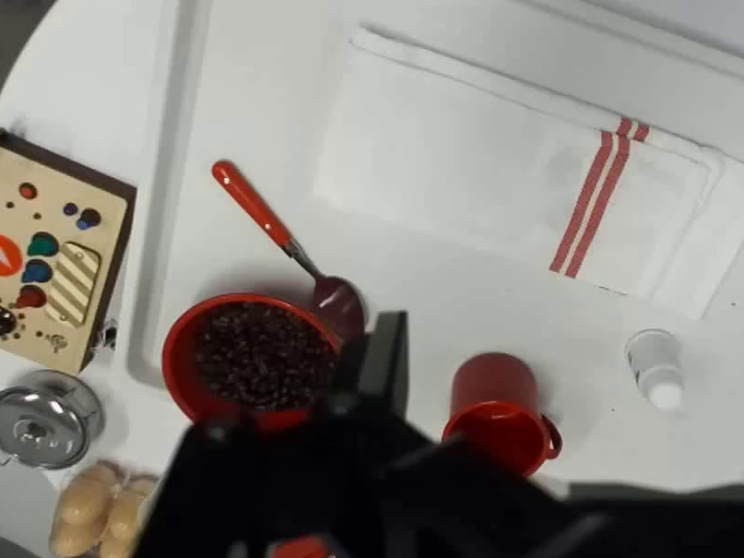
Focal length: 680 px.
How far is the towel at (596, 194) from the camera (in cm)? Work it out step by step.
Actual size ≈ 35.5 cm
Edges: (331, 113), (743, 240)
Apparent size = √((743 - 331)² + (240 - 113)²) = 431 px
Depth = focal length × actual size / apparent size = 680 × 35.5 / 431 = 56.0 cm
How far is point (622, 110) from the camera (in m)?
0.532
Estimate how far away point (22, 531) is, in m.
1.221
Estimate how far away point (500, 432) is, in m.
0.588
